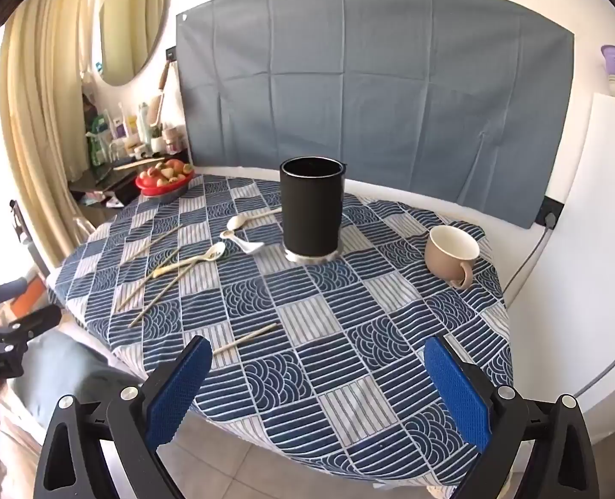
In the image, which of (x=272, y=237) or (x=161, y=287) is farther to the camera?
(x=272, y=237)

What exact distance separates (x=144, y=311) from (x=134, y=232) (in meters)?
0.279

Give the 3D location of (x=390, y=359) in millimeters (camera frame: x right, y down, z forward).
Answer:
(109, 146, 314)

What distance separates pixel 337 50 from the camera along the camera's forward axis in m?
0.516

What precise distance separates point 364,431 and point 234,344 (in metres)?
0.203

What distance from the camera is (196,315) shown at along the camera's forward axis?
0.373m

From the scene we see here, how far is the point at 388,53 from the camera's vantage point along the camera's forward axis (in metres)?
0.477

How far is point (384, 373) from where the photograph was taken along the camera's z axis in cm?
29.7

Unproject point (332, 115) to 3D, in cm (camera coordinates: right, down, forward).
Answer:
(6.4, -35.7, 63.0)

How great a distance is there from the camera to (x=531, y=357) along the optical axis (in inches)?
20.54

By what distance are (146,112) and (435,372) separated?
114.9 cm

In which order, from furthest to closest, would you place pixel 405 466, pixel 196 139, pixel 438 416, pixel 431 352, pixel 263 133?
pixel 196 139 > pixel 263 133 > pixel 438 416 > pixel 405 466 > pixel 431 352

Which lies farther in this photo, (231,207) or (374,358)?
(231,207)

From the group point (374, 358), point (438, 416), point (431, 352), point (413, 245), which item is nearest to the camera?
point (431, 352)

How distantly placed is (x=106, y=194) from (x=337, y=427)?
34.78 inches

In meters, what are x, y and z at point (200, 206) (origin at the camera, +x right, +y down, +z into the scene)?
(-0.282, -0.117, 0.647)

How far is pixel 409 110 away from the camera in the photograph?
0.544 metres

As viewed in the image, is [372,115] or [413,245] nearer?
[413,245]

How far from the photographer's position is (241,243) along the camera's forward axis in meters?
0.502

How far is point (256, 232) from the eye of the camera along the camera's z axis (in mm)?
543

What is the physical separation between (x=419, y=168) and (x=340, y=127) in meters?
0.236

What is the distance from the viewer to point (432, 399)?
0.261 metres

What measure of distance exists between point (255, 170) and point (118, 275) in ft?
1.782
